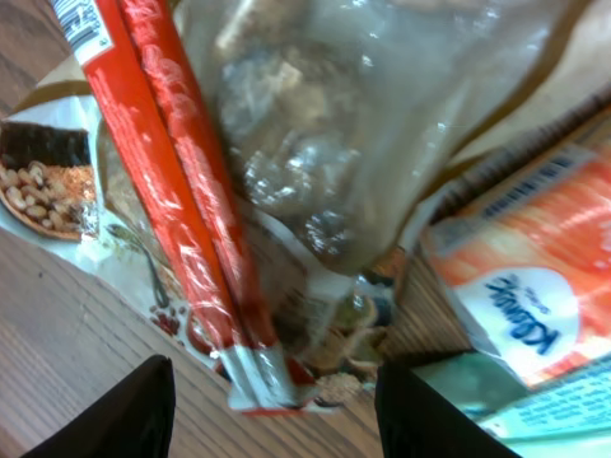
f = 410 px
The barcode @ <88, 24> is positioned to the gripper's left.
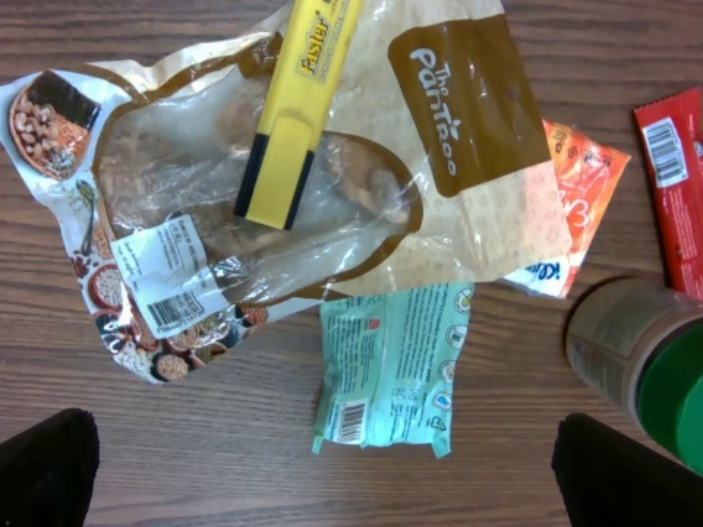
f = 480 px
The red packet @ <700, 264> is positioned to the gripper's right.
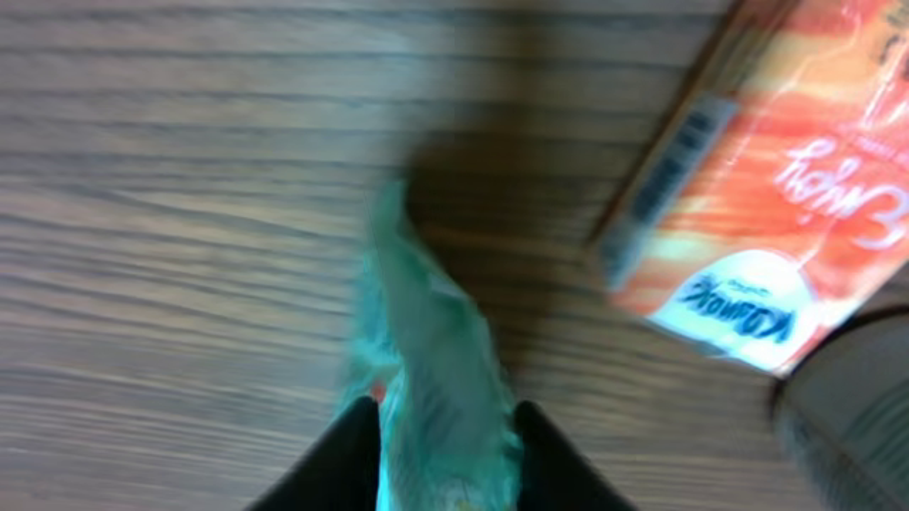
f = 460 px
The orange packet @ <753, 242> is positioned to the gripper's right.
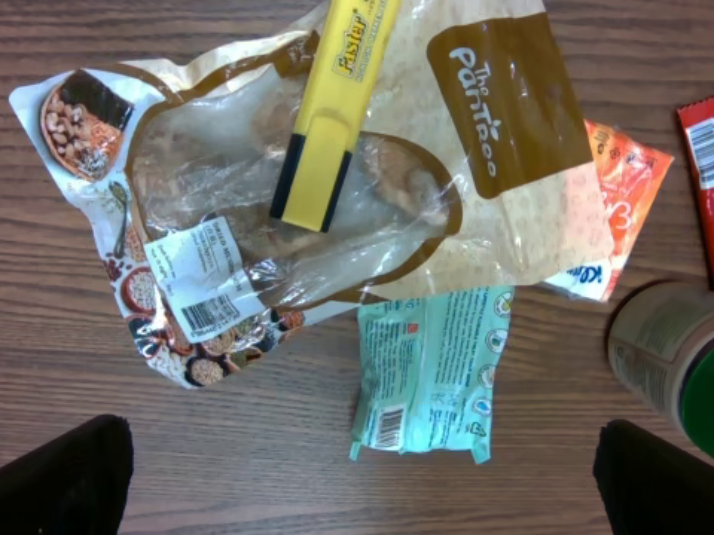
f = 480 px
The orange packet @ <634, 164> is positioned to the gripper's right.
